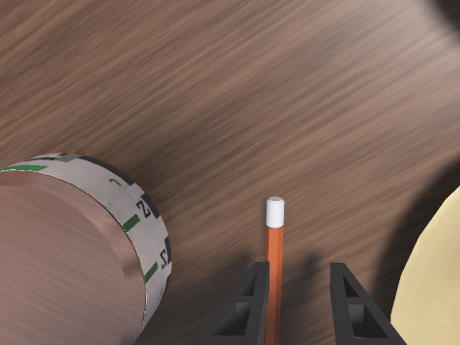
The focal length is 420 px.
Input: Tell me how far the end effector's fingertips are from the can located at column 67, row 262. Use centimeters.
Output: 8
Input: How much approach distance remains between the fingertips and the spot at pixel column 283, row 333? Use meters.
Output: 0.02
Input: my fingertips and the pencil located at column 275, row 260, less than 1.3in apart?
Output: yes
